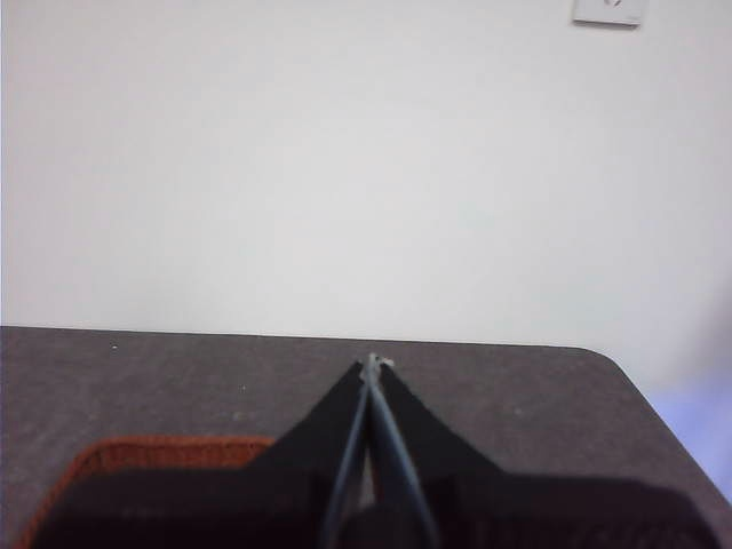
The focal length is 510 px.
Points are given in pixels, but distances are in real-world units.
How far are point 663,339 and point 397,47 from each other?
1.988 ft

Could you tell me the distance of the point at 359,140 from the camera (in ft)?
2.283

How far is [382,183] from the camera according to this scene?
718mm

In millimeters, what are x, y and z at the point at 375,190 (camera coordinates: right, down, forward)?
(1, -116, 722)

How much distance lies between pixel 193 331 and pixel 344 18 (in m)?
0.499

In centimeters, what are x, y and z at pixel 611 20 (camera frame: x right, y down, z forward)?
(29.4, -31.5, 64.5)

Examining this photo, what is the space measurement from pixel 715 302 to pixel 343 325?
57.7 centimetres

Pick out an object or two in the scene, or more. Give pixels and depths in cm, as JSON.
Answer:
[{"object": "basket", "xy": [161, 454], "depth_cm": 48.8}]

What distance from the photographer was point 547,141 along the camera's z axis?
0.700 metres

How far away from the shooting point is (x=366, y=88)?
67.2 centimetres

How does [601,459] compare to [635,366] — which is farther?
[635,366]

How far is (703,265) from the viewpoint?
0.777 meters

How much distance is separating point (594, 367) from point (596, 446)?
189mm

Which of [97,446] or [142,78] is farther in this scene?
[142,78]

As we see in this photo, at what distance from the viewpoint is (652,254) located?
0.767 m

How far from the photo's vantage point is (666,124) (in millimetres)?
694

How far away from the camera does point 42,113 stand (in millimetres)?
673

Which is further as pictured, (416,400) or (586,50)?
(586,50)
